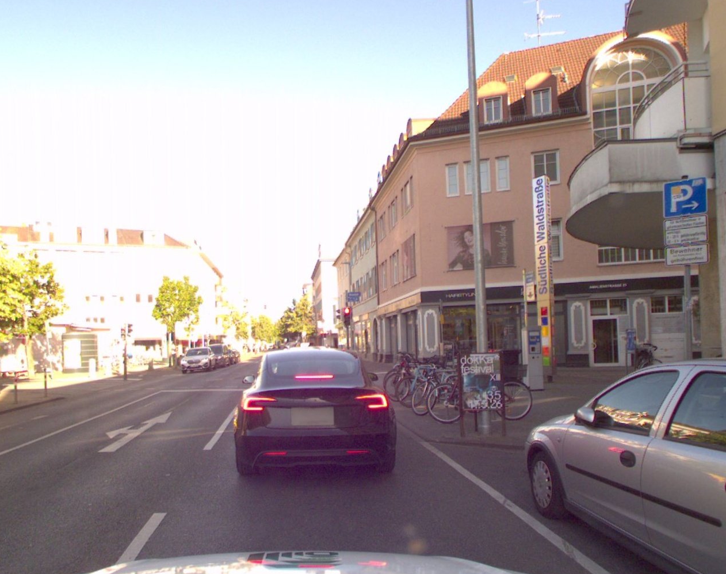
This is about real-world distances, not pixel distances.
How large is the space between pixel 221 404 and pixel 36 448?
19.1 feet

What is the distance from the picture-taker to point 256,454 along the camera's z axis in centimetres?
555

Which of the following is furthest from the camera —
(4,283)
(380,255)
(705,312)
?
(380,255)

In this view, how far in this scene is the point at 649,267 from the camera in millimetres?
26045

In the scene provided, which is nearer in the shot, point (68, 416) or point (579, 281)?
point (68, 416)

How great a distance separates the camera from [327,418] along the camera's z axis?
5.75 metres

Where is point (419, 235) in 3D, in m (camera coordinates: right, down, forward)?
(2.52, -2.41, 28.43)

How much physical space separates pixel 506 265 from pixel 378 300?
46.7ft

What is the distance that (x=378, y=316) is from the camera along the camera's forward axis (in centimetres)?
3954

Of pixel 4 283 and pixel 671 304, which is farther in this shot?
pixel 671 304

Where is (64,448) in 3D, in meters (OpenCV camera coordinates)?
(-4.64, 2.46, 7.88)

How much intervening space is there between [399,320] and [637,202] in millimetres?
22949

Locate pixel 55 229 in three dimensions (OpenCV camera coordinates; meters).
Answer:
(-43.83, -8.11, 74.65)

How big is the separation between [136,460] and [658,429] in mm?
6057

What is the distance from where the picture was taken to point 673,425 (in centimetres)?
348

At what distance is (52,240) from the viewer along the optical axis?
2931 inches

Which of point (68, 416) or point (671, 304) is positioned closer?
point (68, 416)

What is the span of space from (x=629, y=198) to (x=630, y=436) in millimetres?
7294

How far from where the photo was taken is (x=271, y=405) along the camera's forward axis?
5723mm

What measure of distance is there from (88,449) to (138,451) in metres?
0.95

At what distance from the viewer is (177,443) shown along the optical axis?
821 centimetres

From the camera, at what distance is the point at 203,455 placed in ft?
23.8

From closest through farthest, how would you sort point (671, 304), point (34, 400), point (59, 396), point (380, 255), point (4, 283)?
point (34, 400), point (59, 396), point (4, 283), point (671, 304), point (380, 255)
